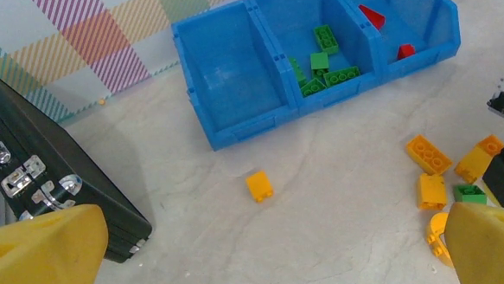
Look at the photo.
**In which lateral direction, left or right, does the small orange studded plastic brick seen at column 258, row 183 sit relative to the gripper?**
I'm going with left.

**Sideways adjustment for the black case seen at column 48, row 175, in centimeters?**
Just about 23.3 cm to the left.

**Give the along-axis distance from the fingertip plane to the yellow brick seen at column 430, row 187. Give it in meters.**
0.297 m in the pointing direction.

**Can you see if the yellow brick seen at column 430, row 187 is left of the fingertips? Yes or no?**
No

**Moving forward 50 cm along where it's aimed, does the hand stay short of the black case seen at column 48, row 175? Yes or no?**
No

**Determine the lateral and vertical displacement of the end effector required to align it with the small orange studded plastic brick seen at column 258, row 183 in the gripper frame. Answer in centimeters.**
You'd move 2.1 cm to the left and 27.6 cm down.

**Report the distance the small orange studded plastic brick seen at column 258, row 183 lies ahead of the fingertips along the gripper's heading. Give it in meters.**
Approx. 0.336 m.

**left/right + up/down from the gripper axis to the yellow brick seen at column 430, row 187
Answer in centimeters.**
Aligning the claw with the yellow brick seen at column 430, row 187 in the gripper frame takes 22.2 cm to the right and 25.1 cm down.

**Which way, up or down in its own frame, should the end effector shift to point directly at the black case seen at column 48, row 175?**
For pointing at the black case seen at column 48, row 175, the required vertical shift in the gripper's own frame is down.

